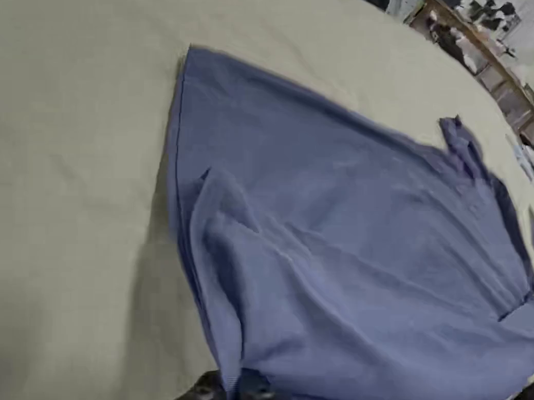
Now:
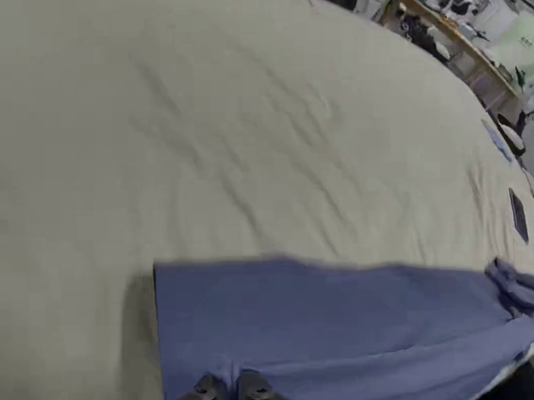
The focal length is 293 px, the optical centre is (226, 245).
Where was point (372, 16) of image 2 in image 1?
[404, 18]
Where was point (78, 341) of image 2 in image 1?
[77, 318]
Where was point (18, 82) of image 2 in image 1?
[36, 47]
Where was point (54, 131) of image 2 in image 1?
[70, 98]
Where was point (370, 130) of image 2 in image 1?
[394, 127]
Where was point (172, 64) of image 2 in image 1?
[197, 40]
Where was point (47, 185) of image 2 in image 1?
[57, 152]
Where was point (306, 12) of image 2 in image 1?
[336, 4]
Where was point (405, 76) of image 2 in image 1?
[432, 78]
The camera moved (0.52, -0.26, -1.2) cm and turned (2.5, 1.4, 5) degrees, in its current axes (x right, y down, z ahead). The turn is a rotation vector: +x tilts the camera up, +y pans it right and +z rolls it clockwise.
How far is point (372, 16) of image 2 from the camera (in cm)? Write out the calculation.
Same point in image 1: (404, 18)
Lens distortion: too large to triangulate
Depth by eye ≈ 116.3 cm
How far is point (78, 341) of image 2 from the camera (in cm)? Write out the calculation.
Same point in image 1: (77, 318)
Lens distortion: too large to triangulate
Depth by eye ≈ 16.7 cm
